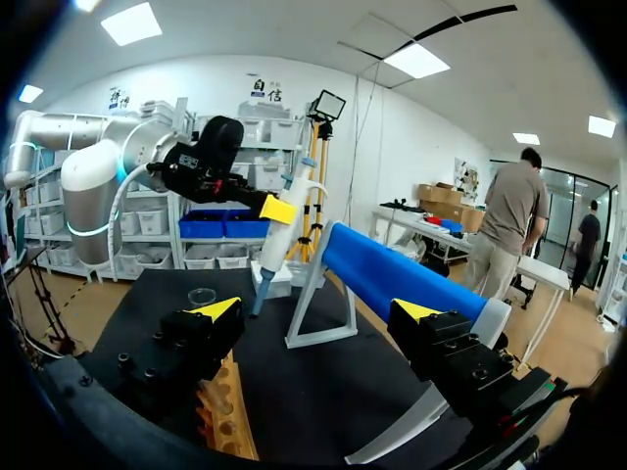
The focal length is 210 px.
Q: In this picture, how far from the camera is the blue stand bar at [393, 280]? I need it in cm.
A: Roughly 20 centimetres
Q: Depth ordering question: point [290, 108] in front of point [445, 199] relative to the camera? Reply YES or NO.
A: YES
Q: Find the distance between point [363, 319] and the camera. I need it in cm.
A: Roughly 49 centimetres
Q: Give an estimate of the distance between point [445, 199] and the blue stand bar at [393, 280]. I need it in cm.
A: Roughly 342 centimetres
